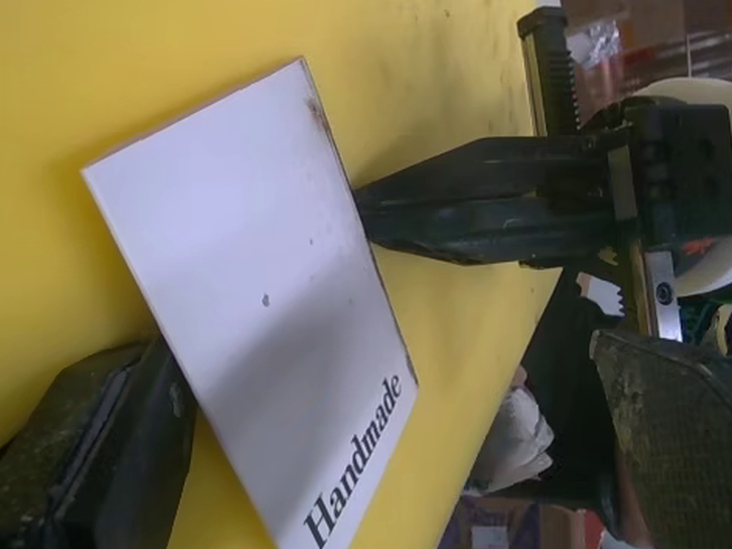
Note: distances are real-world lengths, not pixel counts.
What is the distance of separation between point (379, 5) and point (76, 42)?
4.37 inches

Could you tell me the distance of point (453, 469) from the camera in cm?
19.1

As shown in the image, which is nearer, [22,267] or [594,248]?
[22,267]

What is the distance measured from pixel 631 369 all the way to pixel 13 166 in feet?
0.285

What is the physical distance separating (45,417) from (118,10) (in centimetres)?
5.8

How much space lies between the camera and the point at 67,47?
0.079 metres

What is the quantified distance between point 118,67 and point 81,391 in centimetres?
4.6

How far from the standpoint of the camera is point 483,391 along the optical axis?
22.2 cm

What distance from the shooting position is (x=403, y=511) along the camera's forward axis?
155mm

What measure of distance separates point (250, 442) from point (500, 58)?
0.782ft

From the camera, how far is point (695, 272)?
182 mm

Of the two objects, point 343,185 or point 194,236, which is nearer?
point 194,236

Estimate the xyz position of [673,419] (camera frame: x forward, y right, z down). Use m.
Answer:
(0.078, 0.039, 0.019)

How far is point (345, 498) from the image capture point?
0.382ft

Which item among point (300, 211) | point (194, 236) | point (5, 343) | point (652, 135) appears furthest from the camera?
point (652, 135)

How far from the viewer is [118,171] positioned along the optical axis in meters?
0.078

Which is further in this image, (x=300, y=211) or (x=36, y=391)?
(x=300, y=211)

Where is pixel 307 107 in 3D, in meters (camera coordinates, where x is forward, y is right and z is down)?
(0.122, -0.012, -0.033)

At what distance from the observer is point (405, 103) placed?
0.597ft

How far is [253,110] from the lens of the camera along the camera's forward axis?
0.346 feet

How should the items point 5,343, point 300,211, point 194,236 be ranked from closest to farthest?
point 5,343
point 194,236
point 300,211

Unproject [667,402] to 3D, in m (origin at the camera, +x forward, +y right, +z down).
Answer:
(0.080, 0.039, 0.017)
